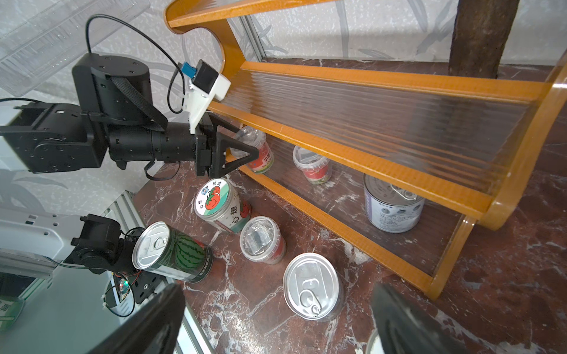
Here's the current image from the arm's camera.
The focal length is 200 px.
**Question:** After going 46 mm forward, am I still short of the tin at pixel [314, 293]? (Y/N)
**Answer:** Y

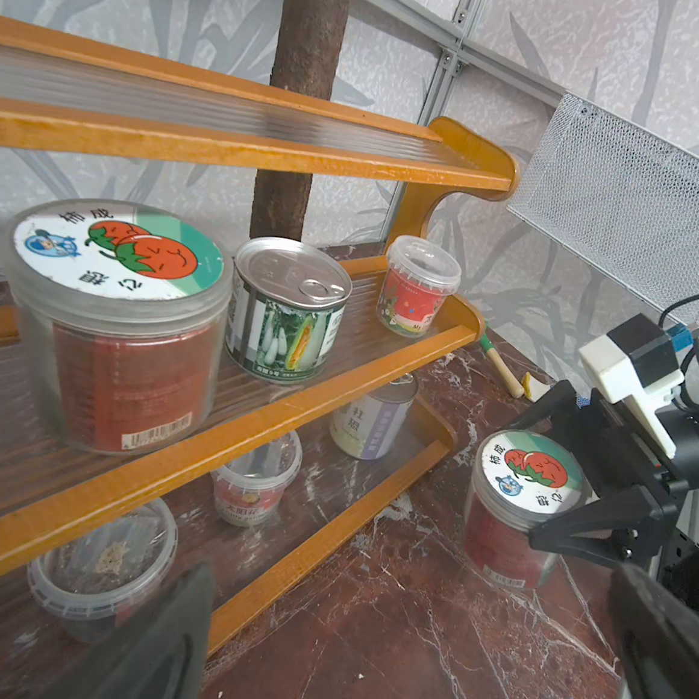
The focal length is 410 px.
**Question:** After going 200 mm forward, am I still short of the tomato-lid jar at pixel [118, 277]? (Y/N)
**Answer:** N

